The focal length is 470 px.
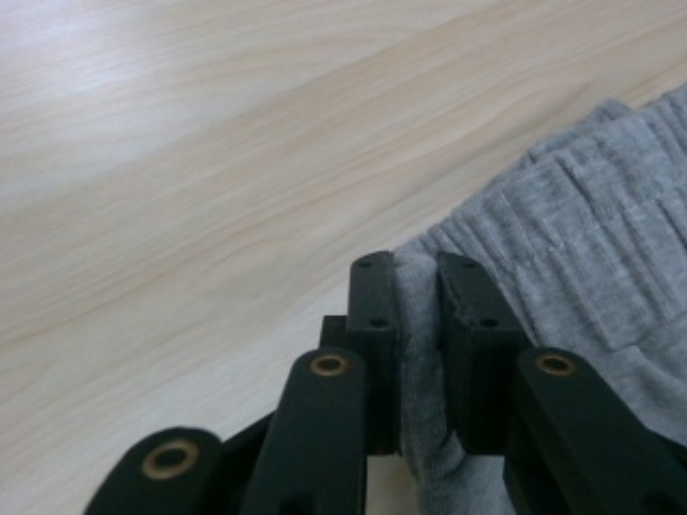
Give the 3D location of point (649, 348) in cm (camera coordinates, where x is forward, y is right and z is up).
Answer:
(12.0, 8.3, -2.5)

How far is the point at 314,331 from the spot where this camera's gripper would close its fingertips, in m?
0.036

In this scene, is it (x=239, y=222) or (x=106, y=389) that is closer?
(x=106, y=389)

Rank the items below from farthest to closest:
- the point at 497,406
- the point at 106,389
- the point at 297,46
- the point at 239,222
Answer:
the point at 297,46 → the point at 239,222 → the point at 106,389 → the point at 497,406

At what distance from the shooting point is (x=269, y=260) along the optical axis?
14.2cm

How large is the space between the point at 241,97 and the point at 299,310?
0.080m

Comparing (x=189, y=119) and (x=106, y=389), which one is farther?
(x=189, y=119)

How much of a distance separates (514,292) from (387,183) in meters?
0.055

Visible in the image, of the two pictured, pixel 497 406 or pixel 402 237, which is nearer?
pixel 497 406

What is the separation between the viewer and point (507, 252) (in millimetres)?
130

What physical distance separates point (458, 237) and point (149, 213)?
0.094 metres

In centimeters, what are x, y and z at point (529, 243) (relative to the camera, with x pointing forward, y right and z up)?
(13.1, 5.3, 0.4)

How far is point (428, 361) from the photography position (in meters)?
0.101

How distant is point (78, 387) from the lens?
12.6 cm

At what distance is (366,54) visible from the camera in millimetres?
176

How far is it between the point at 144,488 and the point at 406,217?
11.2 cm

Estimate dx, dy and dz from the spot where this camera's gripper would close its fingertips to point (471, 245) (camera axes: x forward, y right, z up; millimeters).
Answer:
(19, 19, 11)

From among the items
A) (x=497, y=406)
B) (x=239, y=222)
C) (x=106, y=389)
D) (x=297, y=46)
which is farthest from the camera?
(x=297, y=46)

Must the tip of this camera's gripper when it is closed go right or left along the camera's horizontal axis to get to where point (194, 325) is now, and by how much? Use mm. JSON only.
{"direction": "left", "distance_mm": 59}

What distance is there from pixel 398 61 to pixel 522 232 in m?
0.086

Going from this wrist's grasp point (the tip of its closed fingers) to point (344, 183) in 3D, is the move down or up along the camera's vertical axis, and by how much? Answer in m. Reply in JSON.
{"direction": "up", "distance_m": 0.032}

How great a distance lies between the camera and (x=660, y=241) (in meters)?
0.133

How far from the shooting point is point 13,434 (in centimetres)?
12.1

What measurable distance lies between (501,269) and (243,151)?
91 mm

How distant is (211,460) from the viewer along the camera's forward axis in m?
0.057

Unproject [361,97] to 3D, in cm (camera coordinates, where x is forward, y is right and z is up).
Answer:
(16.8, 0.7, 5.8)

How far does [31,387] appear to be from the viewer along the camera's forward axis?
126 mm
